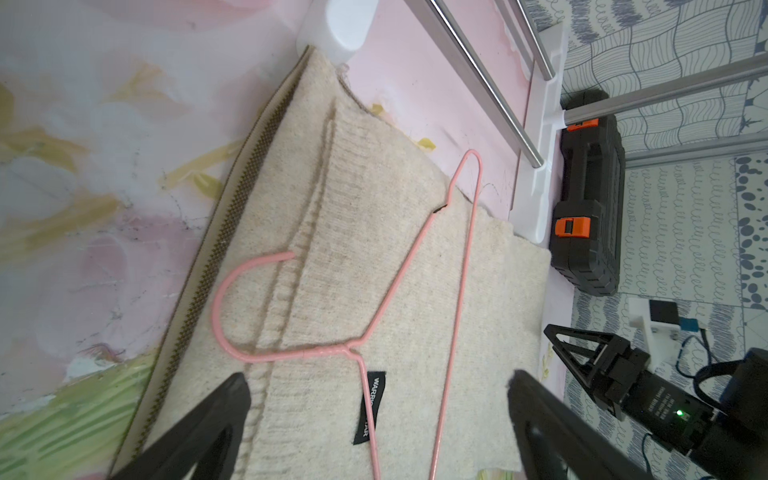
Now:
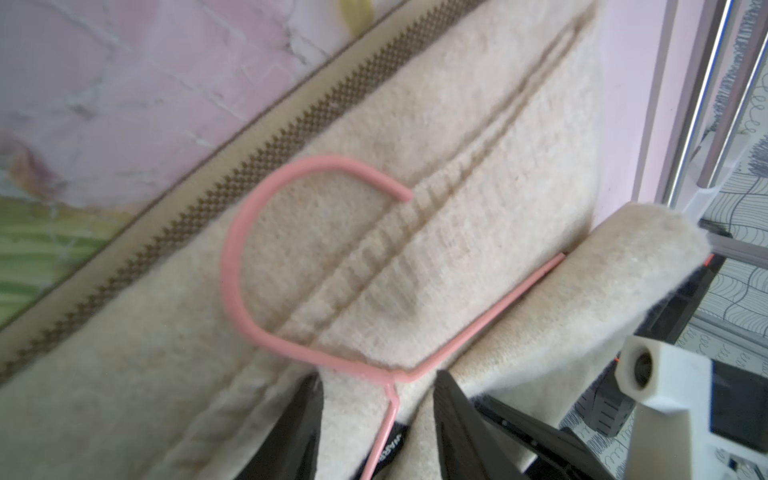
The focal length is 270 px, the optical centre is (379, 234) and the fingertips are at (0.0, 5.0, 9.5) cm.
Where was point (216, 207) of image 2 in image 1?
[194, 319]
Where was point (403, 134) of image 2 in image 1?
[262, 234]
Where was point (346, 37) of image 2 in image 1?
[213, 203]
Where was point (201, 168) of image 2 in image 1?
[178, 307]
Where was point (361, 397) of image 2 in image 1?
[331, 367]
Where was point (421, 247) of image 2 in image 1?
[309, 274]
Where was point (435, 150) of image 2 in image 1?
[288, 225]
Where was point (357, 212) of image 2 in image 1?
[262, 281]
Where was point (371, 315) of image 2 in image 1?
[303, 322]
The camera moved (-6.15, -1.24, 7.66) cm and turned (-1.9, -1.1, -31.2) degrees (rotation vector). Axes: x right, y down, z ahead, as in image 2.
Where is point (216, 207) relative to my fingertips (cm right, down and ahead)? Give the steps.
Same point in image 1: (194, 319)
Lens distortion: small, but non-square pixels can throw off triangulation
Depth: about 7.9 cm
Right of the camera = (x - centre x) * depth / focal length = (216 - 379) * 7.9 / 270 = -4.8 cm
Down from the camera = (y - centre y) * depth / focal length = (207 - 234) * 7.9 / 270 = -0.8 cm
From the fingertips = (right, down, depth) - fingertips = (-4.8, -0.8, 7.9) - (0.0, 5.0, 9.5) = (-4.8, -5.8, -1.6) cm
Between the fingers? no
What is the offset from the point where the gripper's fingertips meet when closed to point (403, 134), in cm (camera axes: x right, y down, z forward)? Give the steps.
Same point in image 1: (262, 234)
Lens distortion: small
Without the rotation = (262, 234) rotated by (1.9, 1.1, 31.2) degrees = (287, 166)
Parallax in x = 287 - 403 = -116 px
Pixels from centre = 287 - 379 = -92 px
Depth = (focal length * move right - pixels from centre * move ahead) / parallax = (270 * (-6.15) - (-92) * 7.66) / (-116) = (-1660.5 - (-704.72)) / (-116) = -955.78 / (-116) = 8.2 cm
Right of the camera: about 0.7 cm
Down from the camera: about -2.8 cm
From the fingertips = (right, down, depth) - fingertips = (0.7, -2.8, 8.2) - (0.0, 5.0, 9.5) = (0.7, -7.8, -1.3) cm
Between the fingers? no
